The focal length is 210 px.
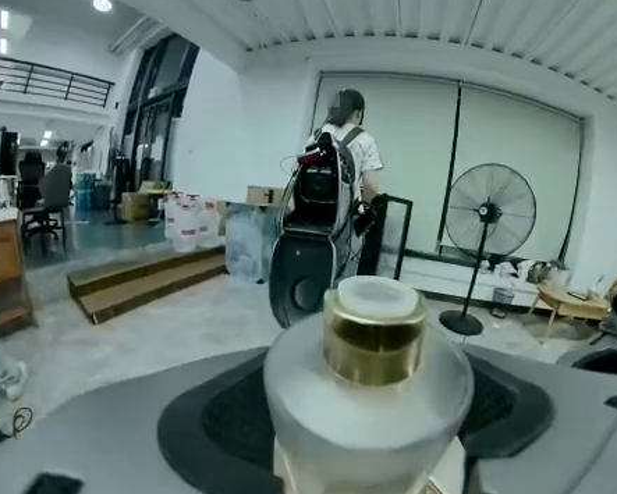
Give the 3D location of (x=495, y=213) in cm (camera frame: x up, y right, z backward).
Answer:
(26.8, 144.2, -122.2)

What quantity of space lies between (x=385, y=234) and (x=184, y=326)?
1.914 metres

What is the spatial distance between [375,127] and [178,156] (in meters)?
3.240

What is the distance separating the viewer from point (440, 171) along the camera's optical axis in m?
1.945

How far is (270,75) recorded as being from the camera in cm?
241.3

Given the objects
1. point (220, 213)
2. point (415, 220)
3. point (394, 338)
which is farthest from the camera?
point (220, 213)

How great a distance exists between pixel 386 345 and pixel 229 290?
2.196m

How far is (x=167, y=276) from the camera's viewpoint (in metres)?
1.991

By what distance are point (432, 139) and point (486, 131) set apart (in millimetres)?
670

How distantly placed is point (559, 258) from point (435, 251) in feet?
5.644

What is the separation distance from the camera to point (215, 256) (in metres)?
2.661

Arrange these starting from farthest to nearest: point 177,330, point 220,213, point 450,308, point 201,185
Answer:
point 201,185 → point 220,213 → point 450,308 → point 177,330

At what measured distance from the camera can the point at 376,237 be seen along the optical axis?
2026mm

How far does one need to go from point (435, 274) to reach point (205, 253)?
2694mm

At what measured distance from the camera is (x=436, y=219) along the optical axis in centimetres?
206.3

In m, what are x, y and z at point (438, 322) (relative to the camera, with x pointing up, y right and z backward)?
(-0.707, 1.142, -1.607)

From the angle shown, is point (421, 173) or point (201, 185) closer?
point (421, 173)

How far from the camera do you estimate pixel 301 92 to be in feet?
7.516

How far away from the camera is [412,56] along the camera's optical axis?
63.14 inches

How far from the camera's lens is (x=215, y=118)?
2.907m

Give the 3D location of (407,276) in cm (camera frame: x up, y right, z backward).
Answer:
(-32.9, 106.0, -209.7)

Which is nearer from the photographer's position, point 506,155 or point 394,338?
point 394,338

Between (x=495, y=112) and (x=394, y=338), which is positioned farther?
(x=495, y=112)
